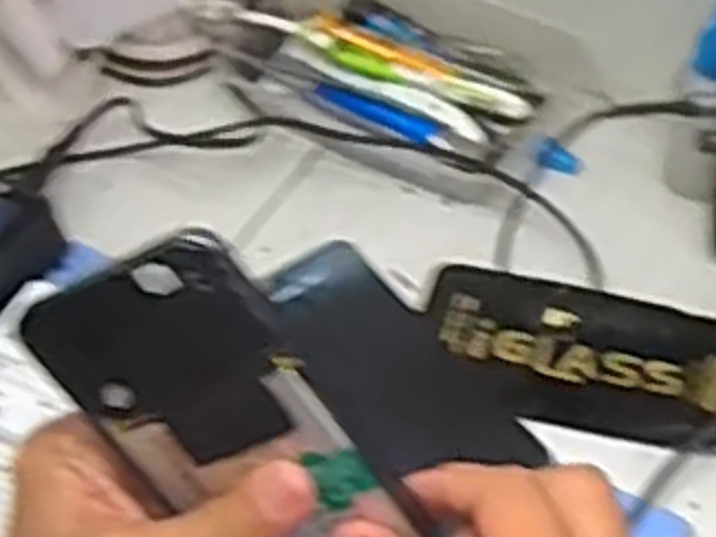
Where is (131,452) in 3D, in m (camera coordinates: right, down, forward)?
(-0.071, 0.058, 0.401)

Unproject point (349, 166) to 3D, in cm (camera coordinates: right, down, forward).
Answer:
(-0.4, -5.1, 63.3)

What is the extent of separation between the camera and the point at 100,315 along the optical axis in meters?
0.373

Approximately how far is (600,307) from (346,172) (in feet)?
0.486

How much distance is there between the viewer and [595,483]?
1.308 feet

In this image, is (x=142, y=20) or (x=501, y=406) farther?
(x=142, y=20)

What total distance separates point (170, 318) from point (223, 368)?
2.2 cm

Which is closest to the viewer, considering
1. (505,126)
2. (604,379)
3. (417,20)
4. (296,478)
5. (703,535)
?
(296,478)

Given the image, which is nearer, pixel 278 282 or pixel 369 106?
pixel 278 282

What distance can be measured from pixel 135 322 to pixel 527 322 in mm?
238

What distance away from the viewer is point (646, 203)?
0.618 m

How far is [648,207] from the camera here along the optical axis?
616mm

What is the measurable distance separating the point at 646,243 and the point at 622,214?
20 mm

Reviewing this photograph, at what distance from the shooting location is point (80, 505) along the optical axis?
0.395m

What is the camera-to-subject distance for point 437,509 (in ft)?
1.317

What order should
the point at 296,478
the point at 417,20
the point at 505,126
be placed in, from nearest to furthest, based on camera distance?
the point at 296,478 < the point at 505,126 < the point at 417,20

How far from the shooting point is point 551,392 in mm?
544

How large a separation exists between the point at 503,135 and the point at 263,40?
0.141m

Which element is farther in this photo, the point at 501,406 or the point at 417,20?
the point at 417,20

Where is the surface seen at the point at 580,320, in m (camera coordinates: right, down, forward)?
(0.100, 0.023, 0.561)

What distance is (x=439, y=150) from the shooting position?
0.592m

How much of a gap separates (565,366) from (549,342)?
14 mm

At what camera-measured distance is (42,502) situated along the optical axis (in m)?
0.396
